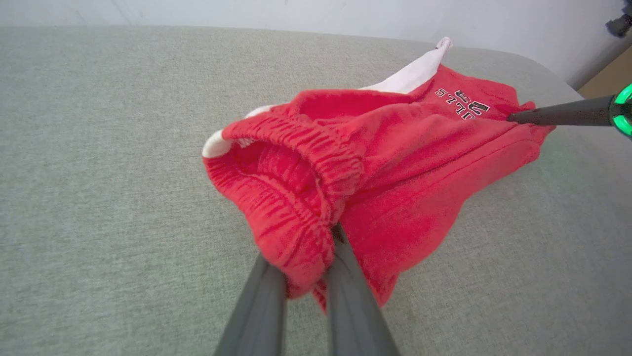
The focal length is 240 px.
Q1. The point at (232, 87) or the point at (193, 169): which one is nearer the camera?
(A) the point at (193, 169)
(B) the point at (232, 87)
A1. A

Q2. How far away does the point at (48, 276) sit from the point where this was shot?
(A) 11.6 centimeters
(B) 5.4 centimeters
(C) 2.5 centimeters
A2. A

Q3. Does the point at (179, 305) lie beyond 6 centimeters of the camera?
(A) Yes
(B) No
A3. A

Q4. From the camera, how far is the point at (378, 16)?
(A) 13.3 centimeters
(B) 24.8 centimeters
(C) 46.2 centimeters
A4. C

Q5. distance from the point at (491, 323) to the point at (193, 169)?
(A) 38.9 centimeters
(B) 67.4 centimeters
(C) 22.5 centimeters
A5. C

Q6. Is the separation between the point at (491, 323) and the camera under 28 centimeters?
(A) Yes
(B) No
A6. A

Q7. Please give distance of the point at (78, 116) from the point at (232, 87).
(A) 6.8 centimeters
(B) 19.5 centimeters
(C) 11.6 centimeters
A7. C

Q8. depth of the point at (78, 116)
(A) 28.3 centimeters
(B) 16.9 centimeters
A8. B

